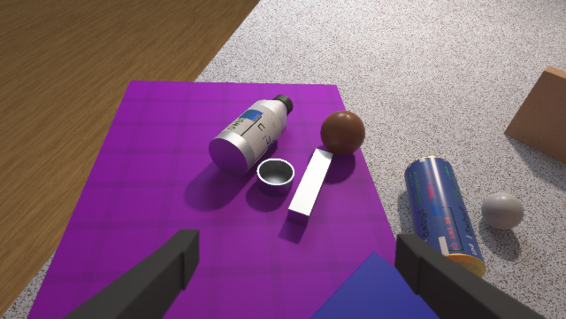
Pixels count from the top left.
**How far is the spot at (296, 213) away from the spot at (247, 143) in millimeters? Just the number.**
94

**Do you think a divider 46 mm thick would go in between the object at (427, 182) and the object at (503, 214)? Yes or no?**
no

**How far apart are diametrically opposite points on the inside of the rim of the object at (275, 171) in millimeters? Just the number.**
38

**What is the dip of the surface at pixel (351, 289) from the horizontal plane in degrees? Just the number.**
0

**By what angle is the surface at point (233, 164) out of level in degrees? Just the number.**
90

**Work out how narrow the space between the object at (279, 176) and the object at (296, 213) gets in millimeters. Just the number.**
10

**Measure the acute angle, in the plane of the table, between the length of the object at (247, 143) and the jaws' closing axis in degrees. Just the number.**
62

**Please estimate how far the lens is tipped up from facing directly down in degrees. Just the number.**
47

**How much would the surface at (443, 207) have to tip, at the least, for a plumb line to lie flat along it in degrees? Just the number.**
74

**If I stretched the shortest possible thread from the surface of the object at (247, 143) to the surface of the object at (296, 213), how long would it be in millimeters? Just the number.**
49

